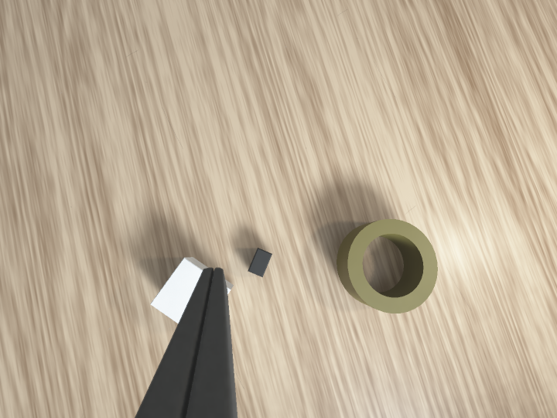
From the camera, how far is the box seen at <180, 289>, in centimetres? Maybe 32.9 cm.
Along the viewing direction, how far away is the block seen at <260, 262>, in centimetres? Roughly 36.4 cm.
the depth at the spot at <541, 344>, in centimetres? Roughly 40.6 cm from the viewpoint.
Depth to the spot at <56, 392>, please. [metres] About 0.349 m.
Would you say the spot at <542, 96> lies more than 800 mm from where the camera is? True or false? False.
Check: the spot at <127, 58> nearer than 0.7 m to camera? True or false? True.
